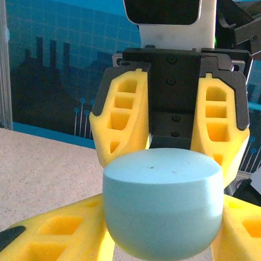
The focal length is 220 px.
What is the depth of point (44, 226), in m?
0.063
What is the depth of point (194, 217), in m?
0.063
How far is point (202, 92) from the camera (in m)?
0.117
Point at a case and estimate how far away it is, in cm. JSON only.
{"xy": [162, 202], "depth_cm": 6.1}
